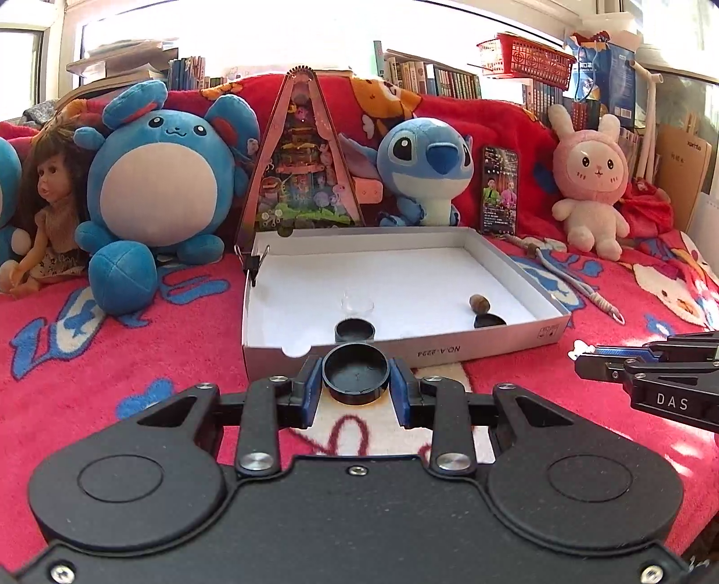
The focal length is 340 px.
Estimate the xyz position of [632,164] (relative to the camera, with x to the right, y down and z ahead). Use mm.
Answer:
(659, -284, 560)

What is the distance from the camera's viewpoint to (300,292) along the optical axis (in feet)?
1.121

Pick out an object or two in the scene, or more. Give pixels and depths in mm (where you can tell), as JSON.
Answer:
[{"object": "flat black lid", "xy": [490, 320]}, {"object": "shallow white box", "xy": [405, 351]}, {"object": "black round cap", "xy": [356, 371], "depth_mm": 142}, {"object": "clear glass cup", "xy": [357, 300]}, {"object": "triangular diorama", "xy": [299, 171], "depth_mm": 409}]

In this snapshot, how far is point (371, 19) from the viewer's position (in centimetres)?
54.9

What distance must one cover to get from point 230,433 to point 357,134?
45.0cm

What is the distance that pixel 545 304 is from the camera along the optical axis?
1.031ft

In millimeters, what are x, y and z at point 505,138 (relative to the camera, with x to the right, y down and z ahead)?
(270, -263, 528)

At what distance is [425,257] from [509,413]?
1.208 feet

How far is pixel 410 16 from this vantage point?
1.799 feet

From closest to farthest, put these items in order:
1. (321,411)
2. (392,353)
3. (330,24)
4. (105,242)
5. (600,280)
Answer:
1. (321,411)
2. (392,353)
3. (105,242)
4. (600,280)
5. (330,24)

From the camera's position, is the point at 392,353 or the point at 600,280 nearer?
the point at 392,353

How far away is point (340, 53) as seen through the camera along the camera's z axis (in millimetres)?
559

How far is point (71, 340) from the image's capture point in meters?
0.231

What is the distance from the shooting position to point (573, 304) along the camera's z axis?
357 millimetres

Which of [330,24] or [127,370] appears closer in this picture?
[127,370]

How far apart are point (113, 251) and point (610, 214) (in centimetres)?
76.9

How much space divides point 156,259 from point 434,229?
375 millimetres

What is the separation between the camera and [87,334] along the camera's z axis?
0.798ft
